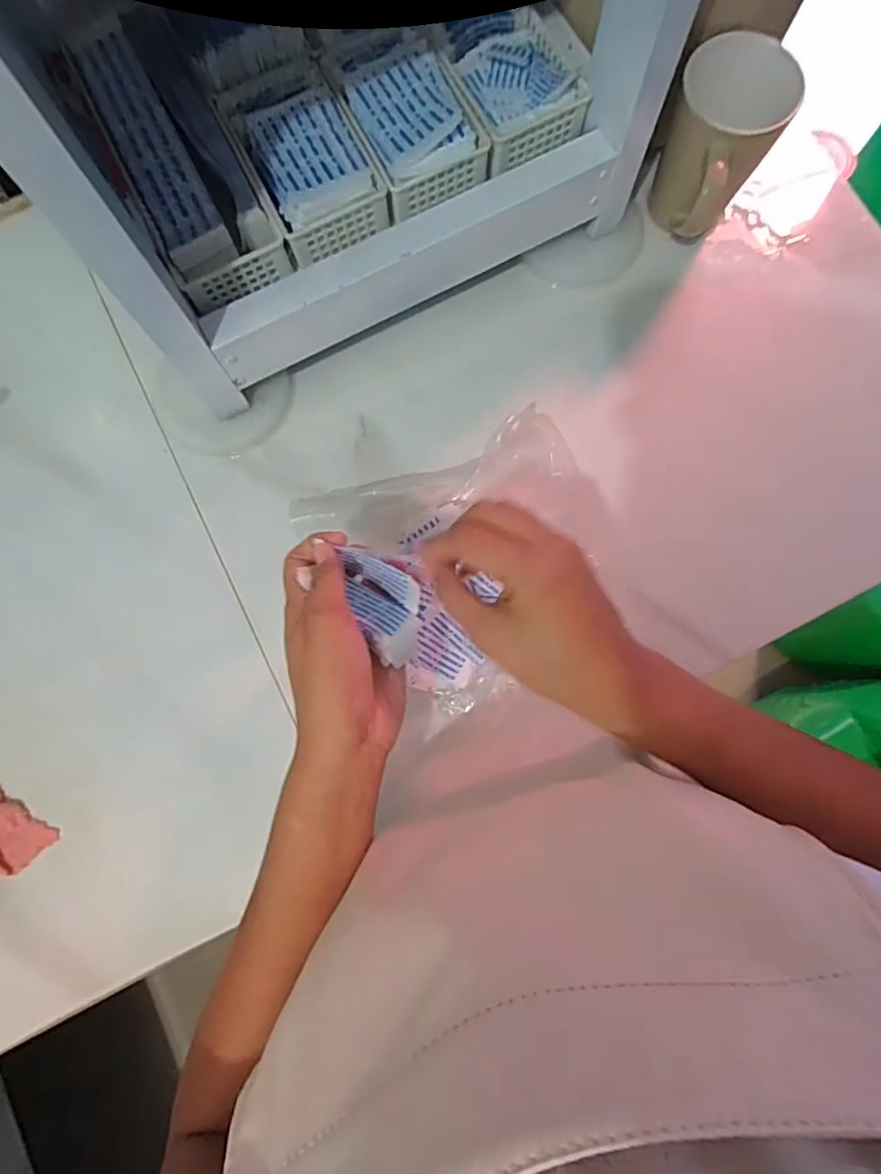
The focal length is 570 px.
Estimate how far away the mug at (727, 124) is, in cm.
42.0
